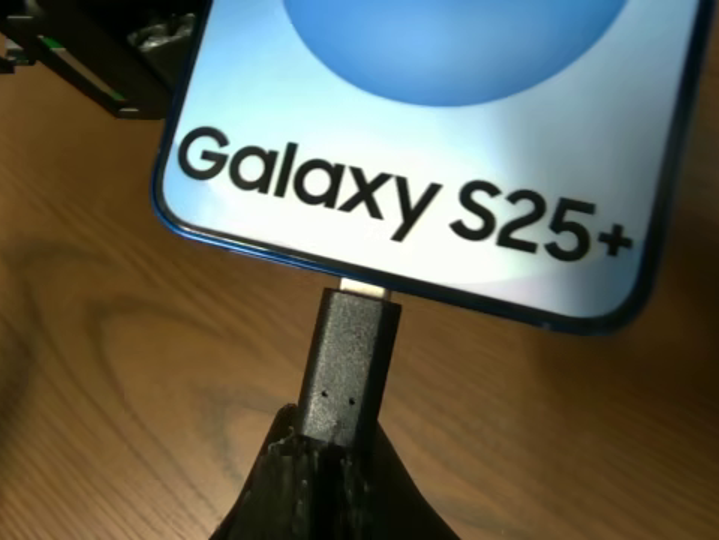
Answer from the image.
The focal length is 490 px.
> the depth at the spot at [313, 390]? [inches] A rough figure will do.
3 inches
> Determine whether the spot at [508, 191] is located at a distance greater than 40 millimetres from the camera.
Yes
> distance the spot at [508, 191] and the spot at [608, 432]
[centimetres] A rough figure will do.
22 centimetres
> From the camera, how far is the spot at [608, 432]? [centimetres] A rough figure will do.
24 centimetres
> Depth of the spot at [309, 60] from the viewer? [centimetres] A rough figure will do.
7 centimetres
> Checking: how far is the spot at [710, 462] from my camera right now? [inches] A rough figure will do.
9 inches
